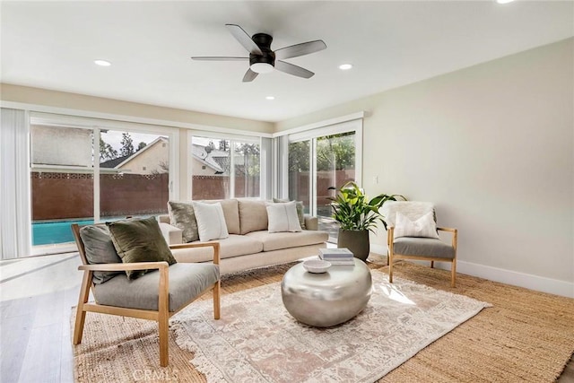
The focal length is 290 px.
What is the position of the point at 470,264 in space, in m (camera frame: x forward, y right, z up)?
(3.47, 2.21, -0.87)

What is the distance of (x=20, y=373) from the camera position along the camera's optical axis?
167 cm

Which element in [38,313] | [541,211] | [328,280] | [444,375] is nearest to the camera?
[444,375]

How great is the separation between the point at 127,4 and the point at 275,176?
15.2ft

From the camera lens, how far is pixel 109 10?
2307 millimetres

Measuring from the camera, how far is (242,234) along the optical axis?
148 inches

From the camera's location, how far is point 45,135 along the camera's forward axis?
4473 mm

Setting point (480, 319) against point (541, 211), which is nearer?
point (480, 319)

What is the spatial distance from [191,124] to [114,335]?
14.0 feet

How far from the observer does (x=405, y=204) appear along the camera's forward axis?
149 inches

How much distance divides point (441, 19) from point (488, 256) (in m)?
2.59

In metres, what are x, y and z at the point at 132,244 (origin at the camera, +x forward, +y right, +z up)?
(1.97, -1.06, -0.36)

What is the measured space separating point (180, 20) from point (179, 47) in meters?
0.54

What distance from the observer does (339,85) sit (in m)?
4.16

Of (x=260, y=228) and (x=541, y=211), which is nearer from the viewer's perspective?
(x=541, y=211)

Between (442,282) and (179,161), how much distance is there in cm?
470

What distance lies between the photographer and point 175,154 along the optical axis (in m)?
5.48

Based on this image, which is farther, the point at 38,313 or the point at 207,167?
the point at 207,167

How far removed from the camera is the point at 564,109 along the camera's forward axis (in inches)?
110

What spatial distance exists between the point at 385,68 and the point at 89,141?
466 cm

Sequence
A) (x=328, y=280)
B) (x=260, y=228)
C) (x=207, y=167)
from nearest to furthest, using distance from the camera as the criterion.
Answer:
(x=328, y=280) → (x=260, y=228) → (x=207, y=167)

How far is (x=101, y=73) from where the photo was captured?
367cm

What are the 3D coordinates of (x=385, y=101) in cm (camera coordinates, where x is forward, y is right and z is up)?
(438, 149, 136)
